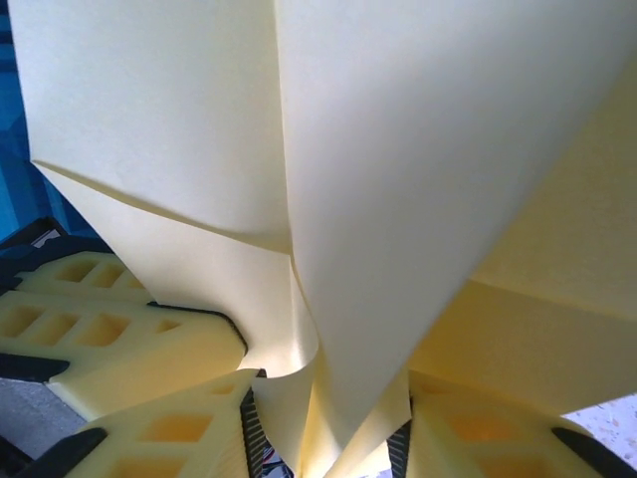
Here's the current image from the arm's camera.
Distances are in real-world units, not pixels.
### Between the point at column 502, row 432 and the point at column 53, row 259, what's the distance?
approximately 126 mm

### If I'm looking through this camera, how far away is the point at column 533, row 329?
approximately 117 mm

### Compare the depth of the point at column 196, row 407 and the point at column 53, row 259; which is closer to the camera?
the point at column 196, row 407

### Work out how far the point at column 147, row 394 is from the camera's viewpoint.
approximately 92 mm

